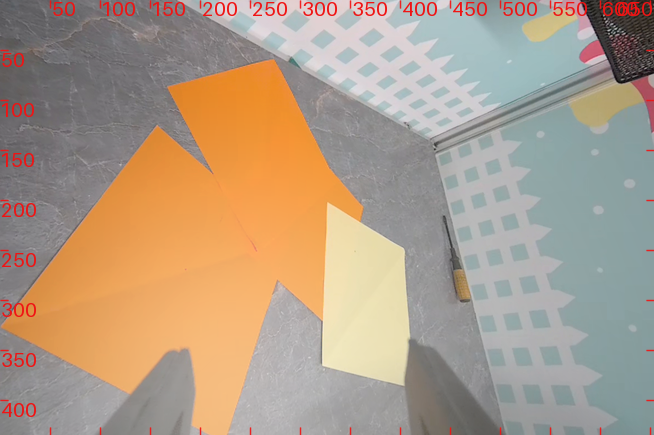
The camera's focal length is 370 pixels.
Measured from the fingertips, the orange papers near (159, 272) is 10 inches away.
